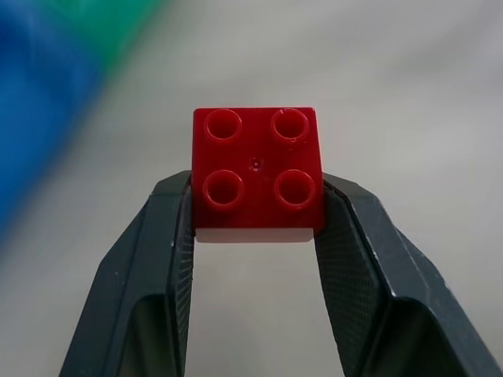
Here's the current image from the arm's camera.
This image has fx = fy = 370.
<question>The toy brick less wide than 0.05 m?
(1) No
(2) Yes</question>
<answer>2</answer>
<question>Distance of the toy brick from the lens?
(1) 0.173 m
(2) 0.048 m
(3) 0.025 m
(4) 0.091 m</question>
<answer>4</answer>
